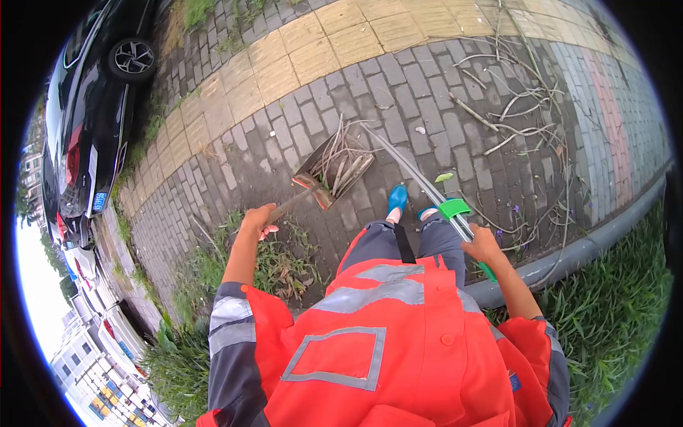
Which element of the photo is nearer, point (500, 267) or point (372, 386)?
point (372, 386)

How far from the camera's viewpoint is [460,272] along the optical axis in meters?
0.564

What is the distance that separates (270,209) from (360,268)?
248 mm

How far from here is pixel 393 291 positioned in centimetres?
28.3

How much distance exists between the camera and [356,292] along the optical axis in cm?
33.1

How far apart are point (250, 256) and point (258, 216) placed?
9.5 centimetres

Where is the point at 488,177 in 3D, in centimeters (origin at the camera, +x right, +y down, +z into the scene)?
(79.1, -24.2, 102.5)

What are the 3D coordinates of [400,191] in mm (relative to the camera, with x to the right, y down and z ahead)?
(277, -153, 1123)

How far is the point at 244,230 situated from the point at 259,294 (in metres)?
0.132

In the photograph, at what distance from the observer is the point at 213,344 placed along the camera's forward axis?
0.234m

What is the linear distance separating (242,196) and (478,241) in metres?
1.407

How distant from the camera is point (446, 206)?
55.3 cm

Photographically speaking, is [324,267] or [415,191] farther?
[324,267]

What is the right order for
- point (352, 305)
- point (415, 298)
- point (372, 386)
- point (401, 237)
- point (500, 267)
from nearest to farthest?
1. point (372, 386)
2. point (415, 298)
3. point (352, 305)
4. point (500, 267)
5. point (401, 237)

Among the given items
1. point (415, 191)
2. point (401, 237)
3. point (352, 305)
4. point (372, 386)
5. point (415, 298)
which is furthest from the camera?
point (415, 191)

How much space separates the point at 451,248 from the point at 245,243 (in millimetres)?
566

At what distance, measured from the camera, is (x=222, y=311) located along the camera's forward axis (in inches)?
11.74

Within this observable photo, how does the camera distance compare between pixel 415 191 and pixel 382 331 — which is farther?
pixel 415 191

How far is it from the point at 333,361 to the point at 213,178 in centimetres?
157.8

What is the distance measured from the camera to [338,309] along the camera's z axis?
0.982 ft

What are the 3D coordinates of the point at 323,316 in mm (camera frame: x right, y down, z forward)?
(-35, 135, 287)

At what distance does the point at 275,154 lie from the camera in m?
1.228

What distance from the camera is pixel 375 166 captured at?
113.9 cm
